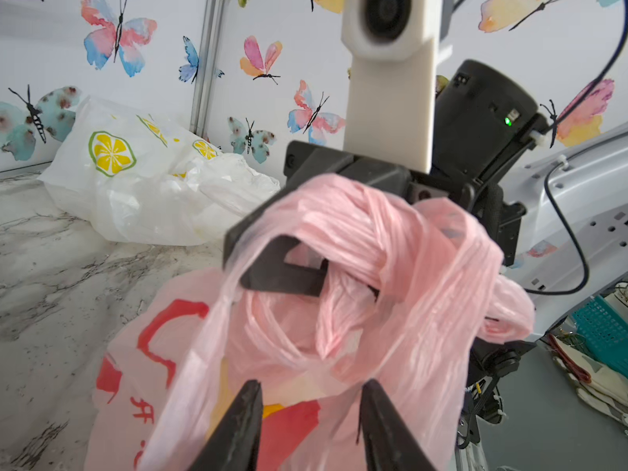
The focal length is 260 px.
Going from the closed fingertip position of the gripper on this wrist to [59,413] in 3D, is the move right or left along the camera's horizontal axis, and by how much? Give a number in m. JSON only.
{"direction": "left", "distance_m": 0.228}

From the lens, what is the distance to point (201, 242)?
423 mm

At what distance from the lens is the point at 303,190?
91 millimetres

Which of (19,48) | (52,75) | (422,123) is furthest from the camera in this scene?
(52,75)

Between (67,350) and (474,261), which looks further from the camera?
(67,350)

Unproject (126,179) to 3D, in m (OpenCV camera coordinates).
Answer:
(-0.263, -0.073, 0.363)

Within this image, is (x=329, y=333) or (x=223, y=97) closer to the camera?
(x=329, y=333)

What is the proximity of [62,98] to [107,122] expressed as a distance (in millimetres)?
143

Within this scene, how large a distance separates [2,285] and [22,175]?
0.205m

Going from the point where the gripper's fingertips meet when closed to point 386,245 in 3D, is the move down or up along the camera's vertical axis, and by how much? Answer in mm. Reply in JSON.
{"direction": "up", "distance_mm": 48}

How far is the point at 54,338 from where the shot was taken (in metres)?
0.269

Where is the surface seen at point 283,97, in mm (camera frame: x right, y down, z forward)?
(-79, -328, 676)

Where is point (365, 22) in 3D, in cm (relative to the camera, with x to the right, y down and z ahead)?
(1.9, -7.4, 10.0)

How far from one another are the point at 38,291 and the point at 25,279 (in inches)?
0.90

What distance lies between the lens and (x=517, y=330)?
12.3 centimetres

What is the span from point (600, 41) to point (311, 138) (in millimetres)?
551

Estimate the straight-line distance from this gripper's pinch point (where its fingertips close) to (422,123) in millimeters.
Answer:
109

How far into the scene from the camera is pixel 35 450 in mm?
209

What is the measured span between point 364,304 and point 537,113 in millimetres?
145

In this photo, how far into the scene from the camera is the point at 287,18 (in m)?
0.603

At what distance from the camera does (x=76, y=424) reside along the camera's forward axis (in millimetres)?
229

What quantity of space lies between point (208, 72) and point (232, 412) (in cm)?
79.6

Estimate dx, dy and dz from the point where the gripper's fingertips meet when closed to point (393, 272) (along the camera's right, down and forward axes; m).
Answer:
(0.031, -0.039, 0.003)

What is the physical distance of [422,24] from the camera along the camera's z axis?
92mm

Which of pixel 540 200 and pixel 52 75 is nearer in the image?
pixel 540 200

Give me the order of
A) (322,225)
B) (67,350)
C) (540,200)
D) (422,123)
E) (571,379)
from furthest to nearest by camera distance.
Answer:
(571,379)
(67,350)
(540,200)
(422,123)
(322,225)

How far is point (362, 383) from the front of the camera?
9.2 centimetres
